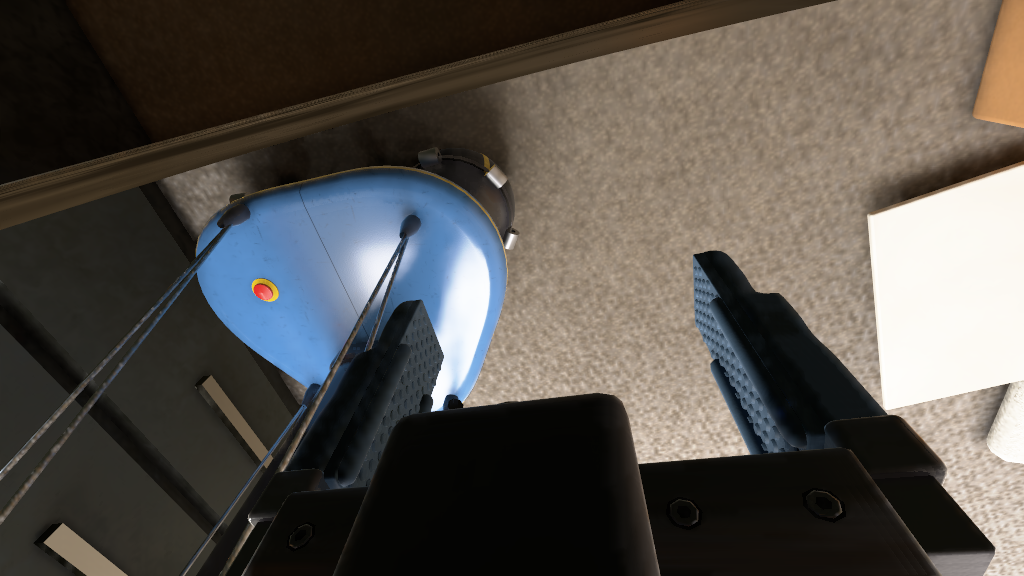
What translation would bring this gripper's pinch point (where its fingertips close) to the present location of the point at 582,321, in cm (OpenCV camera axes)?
(15.9, 7.5, 91.2)

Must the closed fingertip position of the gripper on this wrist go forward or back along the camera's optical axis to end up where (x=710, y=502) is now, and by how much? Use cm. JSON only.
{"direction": "back", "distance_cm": 9.6}

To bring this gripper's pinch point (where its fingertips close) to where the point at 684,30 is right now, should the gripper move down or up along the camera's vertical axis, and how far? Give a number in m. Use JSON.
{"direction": "up", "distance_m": 0.019}

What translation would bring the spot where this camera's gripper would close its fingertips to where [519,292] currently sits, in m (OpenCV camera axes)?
(0.002, 0.003, 0.885)

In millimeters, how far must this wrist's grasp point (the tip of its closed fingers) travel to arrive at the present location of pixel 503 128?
768

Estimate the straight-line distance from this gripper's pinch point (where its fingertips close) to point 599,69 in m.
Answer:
0.764

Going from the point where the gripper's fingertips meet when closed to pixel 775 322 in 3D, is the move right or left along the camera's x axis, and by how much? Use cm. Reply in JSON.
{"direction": "right", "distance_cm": 4.7}

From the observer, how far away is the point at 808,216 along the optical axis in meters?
0.893

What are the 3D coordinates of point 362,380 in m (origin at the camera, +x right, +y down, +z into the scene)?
(-0.042, 0.026, 0.122)

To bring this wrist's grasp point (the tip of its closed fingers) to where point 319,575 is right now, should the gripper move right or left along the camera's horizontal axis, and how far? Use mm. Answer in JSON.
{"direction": "left", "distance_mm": 45}

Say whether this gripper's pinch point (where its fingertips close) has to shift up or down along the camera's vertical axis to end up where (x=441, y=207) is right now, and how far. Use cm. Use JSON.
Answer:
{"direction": "up", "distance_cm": 13.2}

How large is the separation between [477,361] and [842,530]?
775mm

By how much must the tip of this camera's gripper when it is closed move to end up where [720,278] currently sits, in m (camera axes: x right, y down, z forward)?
(0.045, -0.011, -0.032)

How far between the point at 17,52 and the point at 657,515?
1153 millimetres

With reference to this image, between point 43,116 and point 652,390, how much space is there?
138.2 cm

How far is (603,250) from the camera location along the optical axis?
969 millimetres

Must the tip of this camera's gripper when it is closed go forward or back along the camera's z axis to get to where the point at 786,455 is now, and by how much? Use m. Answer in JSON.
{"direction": "back", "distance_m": 0.093}

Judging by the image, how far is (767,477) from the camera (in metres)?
0.062

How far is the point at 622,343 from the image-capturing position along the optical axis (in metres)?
1.094

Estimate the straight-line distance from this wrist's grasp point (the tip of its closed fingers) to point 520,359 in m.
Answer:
1.006
